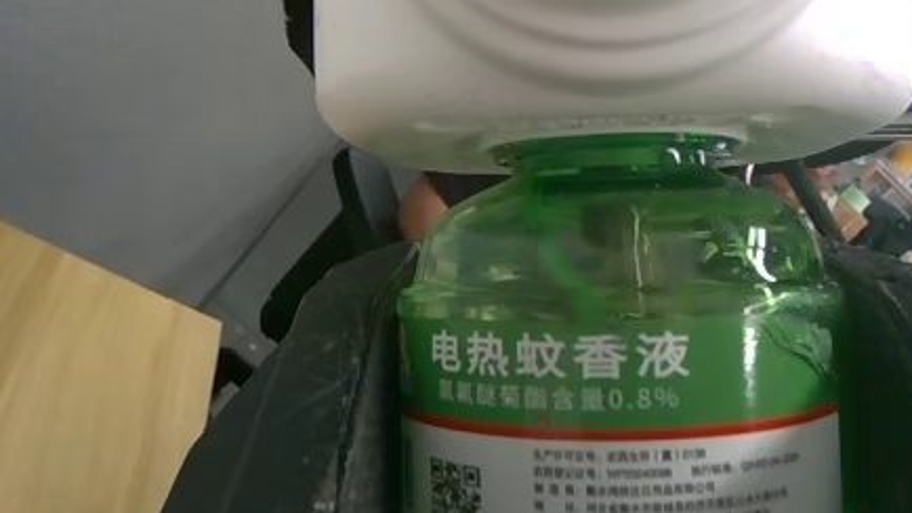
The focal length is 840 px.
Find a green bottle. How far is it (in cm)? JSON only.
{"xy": [623, 406], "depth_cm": 6.7}
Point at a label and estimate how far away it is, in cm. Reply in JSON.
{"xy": [618, 457], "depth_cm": 6.7}
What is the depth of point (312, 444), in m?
0.063
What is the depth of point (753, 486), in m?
0.068
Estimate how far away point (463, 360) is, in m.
0.072
